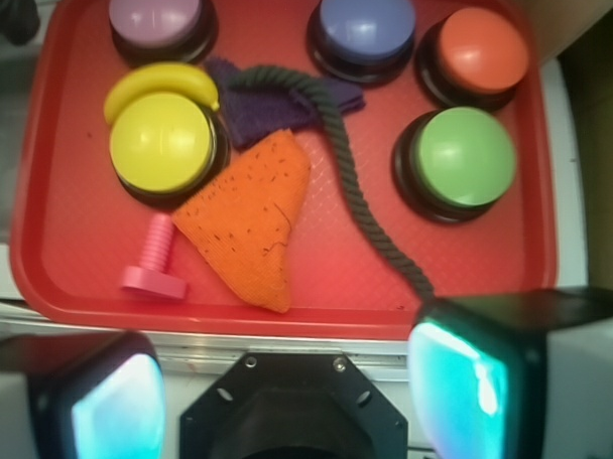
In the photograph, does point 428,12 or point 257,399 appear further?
point 428,12

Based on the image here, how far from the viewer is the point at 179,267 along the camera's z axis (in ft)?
0.79

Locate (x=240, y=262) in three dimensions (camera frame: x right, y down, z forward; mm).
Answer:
(-43, 21, 215)

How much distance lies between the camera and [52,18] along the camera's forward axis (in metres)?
0.25

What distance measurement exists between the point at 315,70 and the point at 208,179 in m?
0.12

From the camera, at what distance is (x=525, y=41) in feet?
0.85

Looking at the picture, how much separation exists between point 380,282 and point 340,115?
0.412 feet

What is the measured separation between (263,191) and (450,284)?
6.08 inches

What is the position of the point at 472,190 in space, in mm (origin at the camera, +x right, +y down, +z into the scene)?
(112, -26, 227)

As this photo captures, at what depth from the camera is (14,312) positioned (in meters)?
0.23

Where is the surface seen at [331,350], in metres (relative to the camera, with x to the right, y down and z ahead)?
(0.017, 0.085, 0.233)

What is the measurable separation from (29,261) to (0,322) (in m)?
0.06

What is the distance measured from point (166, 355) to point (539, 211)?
0.977 ft

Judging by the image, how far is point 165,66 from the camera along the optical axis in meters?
0.24

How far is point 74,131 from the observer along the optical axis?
250mm

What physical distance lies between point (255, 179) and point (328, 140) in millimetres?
69

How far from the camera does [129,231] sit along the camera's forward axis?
0.798 ft

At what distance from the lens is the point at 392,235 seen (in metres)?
0.25

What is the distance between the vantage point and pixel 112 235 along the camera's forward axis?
0.24 m
